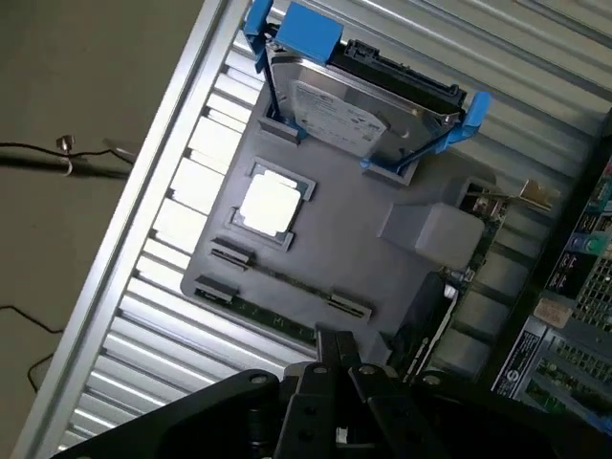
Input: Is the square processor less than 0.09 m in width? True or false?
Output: True
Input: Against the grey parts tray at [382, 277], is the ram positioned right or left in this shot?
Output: left
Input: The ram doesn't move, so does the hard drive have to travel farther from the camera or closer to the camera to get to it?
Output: farther
